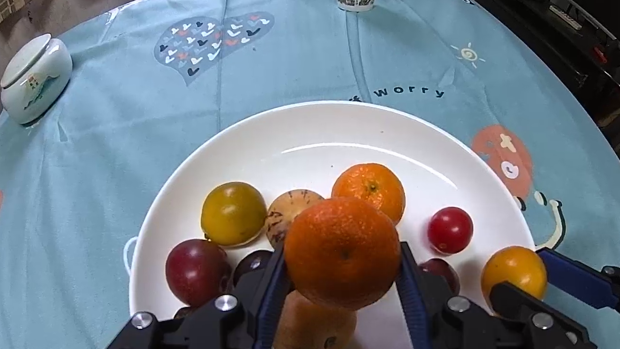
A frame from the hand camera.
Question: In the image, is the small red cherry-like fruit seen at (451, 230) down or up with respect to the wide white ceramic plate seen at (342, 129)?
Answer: Down.

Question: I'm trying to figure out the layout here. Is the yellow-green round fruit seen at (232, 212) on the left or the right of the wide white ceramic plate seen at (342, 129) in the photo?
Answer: Left.

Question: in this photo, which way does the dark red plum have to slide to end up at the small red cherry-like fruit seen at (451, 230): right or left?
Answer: Right.

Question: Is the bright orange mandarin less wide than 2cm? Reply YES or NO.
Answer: NO.

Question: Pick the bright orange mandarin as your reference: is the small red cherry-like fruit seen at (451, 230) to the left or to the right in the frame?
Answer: Right.

